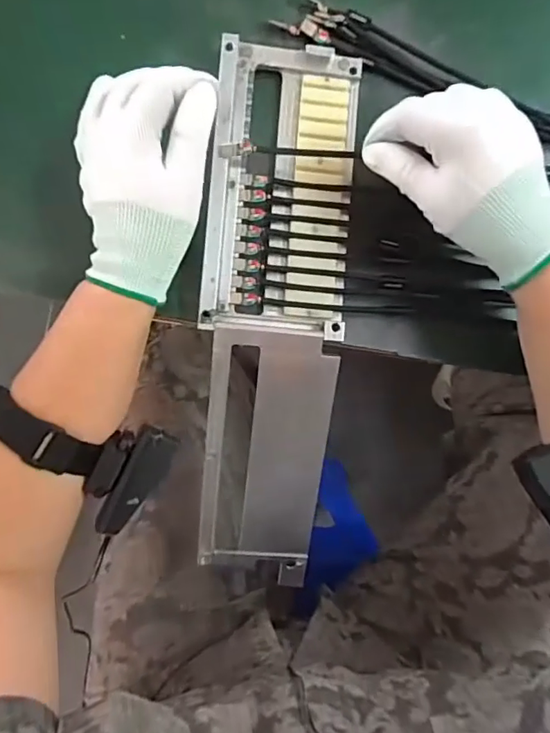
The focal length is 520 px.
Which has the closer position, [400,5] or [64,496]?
[64,496]

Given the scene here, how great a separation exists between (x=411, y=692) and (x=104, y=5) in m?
0.509

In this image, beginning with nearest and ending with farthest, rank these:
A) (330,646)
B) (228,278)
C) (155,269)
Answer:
(155,269), (228,278), (330,646)

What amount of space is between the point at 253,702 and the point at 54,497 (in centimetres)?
17.6

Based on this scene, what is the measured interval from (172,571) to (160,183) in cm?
35.3

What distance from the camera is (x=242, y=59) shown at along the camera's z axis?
35.9cm

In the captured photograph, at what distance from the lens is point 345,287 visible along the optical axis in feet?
1.200

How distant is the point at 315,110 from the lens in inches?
14.46

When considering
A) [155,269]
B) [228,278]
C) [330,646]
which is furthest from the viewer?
[330,646]

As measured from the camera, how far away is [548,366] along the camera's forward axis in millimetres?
339

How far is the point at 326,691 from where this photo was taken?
304mm

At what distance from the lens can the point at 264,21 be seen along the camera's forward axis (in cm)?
37.4

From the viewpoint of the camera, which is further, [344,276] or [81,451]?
[344,276]

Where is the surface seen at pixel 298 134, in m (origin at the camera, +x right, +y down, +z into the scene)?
(0.016, -0.163, 0.366)

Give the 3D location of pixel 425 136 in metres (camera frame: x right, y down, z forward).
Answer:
(0.089, -0.136, 0.307)

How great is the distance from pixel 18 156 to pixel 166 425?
26.6cm

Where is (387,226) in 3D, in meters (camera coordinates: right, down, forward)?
(0.079, -0.098, 0.366)

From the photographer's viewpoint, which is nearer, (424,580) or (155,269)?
(155,269)

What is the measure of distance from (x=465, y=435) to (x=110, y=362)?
0.357 metres

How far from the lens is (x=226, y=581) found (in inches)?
19.66

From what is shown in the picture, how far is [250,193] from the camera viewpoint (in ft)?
1.181

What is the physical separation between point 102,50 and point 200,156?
0.415 ft

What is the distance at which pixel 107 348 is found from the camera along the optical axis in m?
0.308
